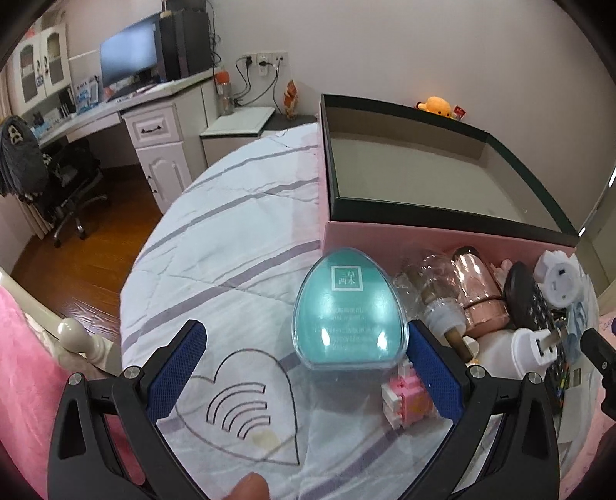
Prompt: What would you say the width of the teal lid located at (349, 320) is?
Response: About 5.1cm across.

